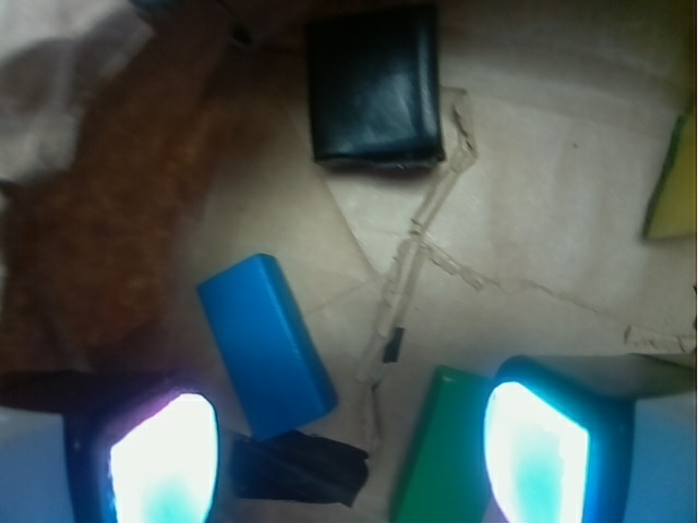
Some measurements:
1. How wide is the blue block at pixel (277, 373) from the gripper's point of view (cm)? No need to be exact. Leave out the unit.
3
2. Longest side of the blue block at pixel (277, 373) — how long (cm)? No need to be exact. Leave out the unit.
6
3. What distance separates the blue block at pixel (277, 373) from the green block at pixel (444, 484) (cm)? No need to be exact. Leave out the unit.
7
4. Tell me the distance from the viewpoint to the blue block at pixel (277, 373). Report lengths in cm. No need to be exact. Leave out the unit.
13
5. How far from the camera would you say the green block at pixel (444, 484) is (cm)? No need to be exact. Leave out the unit.
12
